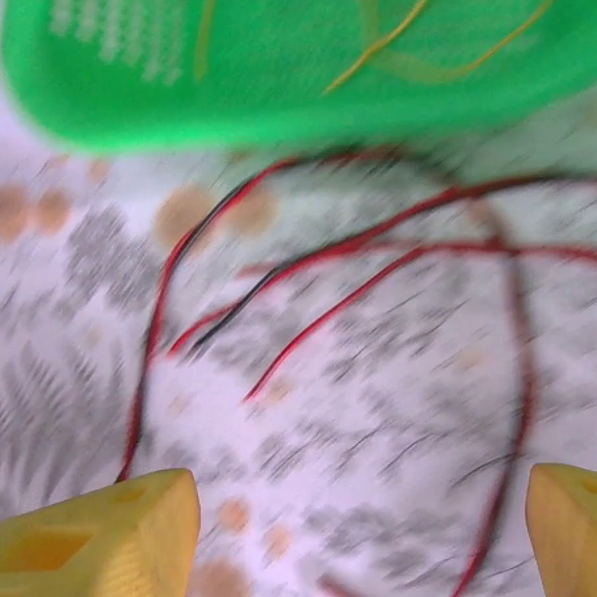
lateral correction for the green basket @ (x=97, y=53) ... Left.
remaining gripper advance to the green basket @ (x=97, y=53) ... 19.7 centimetres.
